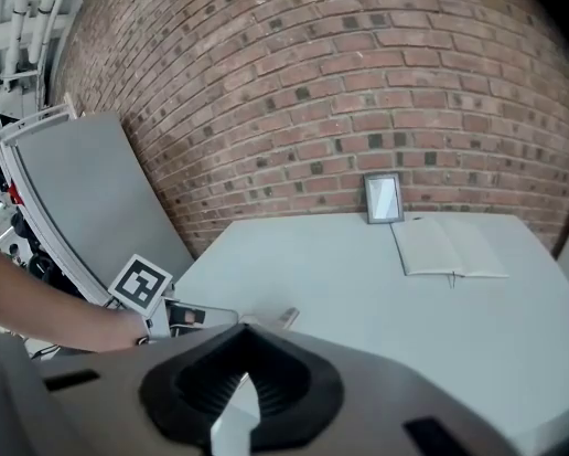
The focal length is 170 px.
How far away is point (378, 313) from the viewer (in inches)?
10.96

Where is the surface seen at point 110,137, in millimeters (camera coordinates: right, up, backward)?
(-759, 451, -470)

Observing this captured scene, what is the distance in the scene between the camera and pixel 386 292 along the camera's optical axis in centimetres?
31.1

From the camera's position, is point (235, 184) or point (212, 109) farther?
point (235, 184)

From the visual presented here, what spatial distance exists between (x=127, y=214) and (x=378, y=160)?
1.02 metres

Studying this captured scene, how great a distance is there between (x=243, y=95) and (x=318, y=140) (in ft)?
0.93

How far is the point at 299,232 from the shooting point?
0.57 metres

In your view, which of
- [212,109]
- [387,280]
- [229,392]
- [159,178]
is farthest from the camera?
[159,178]

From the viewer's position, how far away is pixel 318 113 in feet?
1.52

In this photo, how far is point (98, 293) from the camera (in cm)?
39.0

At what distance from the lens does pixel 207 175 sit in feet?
2.17

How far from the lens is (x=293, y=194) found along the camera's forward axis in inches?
24.78

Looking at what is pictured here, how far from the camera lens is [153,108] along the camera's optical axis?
20.38 inches

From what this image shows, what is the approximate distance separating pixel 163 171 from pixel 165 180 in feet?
0.16

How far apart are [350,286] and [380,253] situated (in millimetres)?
133

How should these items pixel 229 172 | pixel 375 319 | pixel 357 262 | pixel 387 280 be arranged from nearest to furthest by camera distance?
pixel 375 319
pixel 387 280
pixel 357 262
pixel 229 172

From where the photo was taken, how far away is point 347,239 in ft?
1.58

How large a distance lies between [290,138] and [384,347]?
58.2 centimetres

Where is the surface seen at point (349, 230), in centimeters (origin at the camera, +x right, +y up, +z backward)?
(20.0, -0.5, -51.7)

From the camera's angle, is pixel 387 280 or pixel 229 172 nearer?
pixel 387 280

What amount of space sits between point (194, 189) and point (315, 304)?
2.359 ft

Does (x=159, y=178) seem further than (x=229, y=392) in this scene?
Yes

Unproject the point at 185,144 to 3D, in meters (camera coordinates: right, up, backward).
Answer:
(-0.401, 0.369, -0.599)
